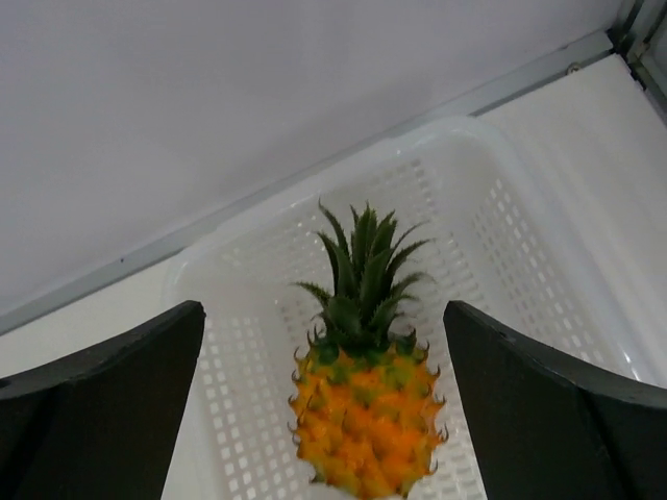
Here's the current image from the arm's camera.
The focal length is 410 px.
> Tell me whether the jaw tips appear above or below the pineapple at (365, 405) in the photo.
above
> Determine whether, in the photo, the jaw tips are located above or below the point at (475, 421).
above
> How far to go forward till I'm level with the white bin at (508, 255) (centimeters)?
10.4cm
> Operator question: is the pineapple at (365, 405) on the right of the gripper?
yes
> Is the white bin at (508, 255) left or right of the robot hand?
right
